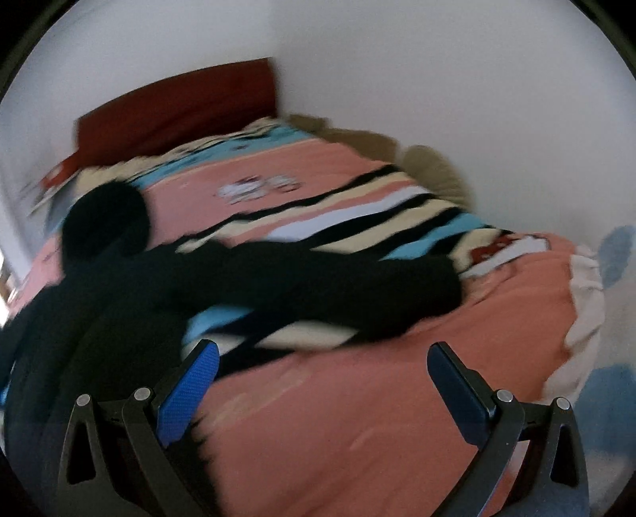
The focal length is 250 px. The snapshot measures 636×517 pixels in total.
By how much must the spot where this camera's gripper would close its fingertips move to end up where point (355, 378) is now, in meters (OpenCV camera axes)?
(0.031, 0.069, 0.094)

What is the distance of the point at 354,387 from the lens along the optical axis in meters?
0.21

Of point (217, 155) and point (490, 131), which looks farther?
point (217, 155)

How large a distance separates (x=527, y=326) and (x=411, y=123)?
2.067 ft

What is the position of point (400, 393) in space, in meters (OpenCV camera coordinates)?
(0.073, 0.115, 0.202)

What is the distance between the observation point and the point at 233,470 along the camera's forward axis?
14.7 cm

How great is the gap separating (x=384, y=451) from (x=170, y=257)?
0.41 m

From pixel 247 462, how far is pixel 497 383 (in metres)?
0.22

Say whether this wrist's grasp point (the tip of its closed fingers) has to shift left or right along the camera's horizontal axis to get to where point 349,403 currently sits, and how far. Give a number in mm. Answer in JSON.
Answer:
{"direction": "right", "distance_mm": 24}

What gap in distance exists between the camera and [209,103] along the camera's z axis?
1.18 m

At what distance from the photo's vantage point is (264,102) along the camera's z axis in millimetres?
1343

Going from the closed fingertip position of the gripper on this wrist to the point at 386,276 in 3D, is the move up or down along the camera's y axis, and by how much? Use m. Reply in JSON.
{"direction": "up", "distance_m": 0.029}

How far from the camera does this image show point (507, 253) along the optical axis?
292 mm

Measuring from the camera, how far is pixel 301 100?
112.7 centimetres

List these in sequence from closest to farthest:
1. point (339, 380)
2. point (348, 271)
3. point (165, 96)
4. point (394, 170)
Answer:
point (339, 380), point (348, 271), point (394, 170), point (165, 96)

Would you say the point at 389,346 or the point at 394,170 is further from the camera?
the point at 394,170

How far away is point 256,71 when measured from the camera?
3.928ft

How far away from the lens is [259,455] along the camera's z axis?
6.36 inches

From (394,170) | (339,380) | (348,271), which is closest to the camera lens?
(339,380)

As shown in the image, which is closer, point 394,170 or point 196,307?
point 196,307

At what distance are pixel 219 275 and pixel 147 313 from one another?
5.28 inches

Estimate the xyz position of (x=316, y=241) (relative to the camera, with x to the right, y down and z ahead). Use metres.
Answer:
(-0.011, -0.053, 0.452)

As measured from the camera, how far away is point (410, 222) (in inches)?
17.89

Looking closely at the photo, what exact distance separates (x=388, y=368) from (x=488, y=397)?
177 millimetres

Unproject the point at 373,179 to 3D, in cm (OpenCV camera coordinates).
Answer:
(13.1, -23.2, 58.9)

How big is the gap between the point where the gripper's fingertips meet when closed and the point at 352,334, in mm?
138

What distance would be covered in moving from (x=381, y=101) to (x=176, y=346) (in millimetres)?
837
